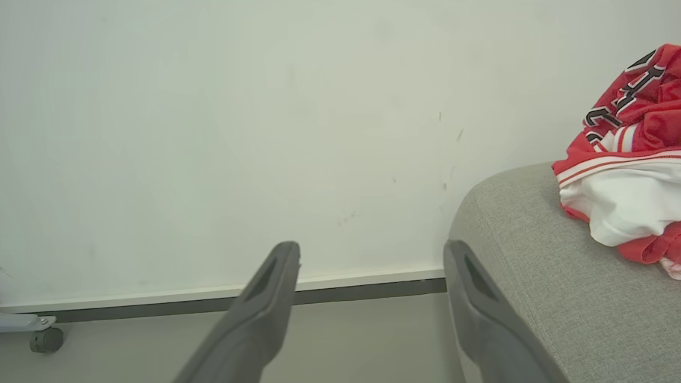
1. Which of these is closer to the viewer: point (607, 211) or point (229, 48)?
Point (607, 211).
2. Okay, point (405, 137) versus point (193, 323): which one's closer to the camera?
Point (405, 137).
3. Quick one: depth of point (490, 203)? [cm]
43.0cm.
